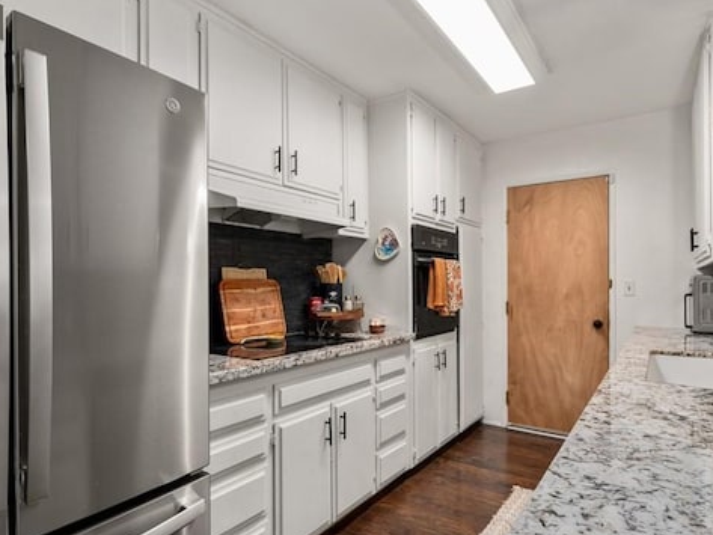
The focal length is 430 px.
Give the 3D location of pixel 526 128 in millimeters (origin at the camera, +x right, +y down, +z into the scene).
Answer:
(1355, -1090, 3373)

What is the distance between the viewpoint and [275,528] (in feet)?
5.57

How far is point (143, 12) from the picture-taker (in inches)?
64.8

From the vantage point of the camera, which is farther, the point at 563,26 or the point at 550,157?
the point at 550,157

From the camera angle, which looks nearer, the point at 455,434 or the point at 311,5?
the point at 311,5

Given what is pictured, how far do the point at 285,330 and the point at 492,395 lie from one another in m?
2.02

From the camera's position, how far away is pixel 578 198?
3255mm

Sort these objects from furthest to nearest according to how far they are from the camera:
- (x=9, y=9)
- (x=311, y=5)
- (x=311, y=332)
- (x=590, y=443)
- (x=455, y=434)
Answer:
(x=455, y=434) > (x=311, y=332) > (x=311, y=5) > (x=9, y=9) > (x=590, y=443)

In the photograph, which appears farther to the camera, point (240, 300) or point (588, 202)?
point (588, 202)

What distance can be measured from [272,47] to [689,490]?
2284 mm

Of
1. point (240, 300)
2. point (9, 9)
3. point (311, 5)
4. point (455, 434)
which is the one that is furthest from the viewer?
point (455, 434)

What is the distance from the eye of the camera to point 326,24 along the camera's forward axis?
2026 mm

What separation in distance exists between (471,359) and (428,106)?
6.30ft

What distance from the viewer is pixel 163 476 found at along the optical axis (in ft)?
3.63

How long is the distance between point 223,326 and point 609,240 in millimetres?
2763

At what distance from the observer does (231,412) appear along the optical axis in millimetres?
1522

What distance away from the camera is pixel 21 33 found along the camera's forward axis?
0.92m

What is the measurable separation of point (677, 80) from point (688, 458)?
2.68 m

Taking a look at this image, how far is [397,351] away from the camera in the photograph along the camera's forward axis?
2.51 metres

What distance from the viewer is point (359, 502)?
2147mm

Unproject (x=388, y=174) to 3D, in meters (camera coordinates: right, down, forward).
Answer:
(0.21, -0.58, 2.72)

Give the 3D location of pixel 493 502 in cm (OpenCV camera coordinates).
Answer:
(76, 129, 227)

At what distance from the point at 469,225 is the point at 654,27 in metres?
1.70
